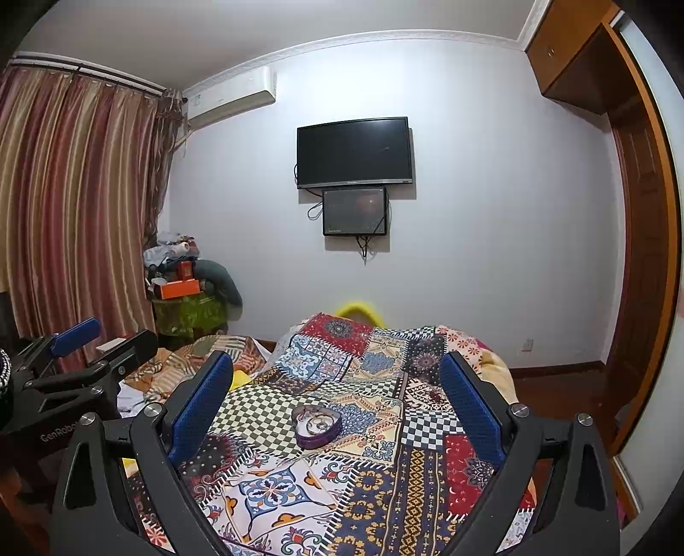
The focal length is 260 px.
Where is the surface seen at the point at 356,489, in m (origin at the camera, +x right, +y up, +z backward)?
(0.034, -0.299, -0.296)

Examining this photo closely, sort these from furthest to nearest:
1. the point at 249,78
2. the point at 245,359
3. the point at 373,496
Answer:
the point at 249,78 > the point at 245,359 > the point at 373,496

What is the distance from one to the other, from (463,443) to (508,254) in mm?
1404

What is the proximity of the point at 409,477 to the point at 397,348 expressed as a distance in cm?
61.9

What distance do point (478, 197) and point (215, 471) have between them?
1.74m

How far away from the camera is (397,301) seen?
1.65 metres

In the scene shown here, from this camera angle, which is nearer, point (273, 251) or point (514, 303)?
point (514, 303)

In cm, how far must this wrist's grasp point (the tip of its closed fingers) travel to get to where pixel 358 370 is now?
73.0

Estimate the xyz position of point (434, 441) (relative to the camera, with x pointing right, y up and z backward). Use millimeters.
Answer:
(194, -304, -413)

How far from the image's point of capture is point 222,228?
6.289 ft

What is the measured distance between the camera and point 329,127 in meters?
1.50

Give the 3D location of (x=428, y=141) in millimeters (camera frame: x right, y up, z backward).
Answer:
(597, 884, -1415)

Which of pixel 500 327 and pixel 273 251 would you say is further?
pixel 273 251

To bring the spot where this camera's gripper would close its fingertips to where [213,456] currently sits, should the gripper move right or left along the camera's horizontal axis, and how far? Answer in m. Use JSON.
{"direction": "left", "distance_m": 0.211}

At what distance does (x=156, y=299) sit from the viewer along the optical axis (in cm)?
160.8

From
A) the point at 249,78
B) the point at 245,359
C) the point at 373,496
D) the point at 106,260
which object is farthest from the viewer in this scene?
the point at 249,78

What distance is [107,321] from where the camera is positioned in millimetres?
1350

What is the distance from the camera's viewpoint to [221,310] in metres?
1.91

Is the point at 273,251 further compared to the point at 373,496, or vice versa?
the point at 273,251

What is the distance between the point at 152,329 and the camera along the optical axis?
1641 mm

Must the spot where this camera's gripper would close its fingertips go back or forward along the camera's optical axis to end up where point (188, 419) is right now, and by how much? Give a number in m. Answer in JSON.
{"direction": "back", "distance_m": 0.055}

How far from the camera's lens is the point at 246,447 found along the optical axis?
40.0 centimetres

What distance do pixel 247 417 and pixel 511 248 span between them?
1658mm

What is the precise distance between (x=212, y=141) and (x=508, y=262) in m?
2.42

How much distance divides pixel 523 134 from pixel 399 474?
1.94m

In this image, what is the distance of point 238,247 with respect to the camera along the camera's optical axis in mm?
1898

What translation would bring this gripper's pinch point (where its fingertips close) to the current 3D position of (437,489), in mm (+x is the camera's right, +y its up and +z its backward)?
(158, -279, -158)
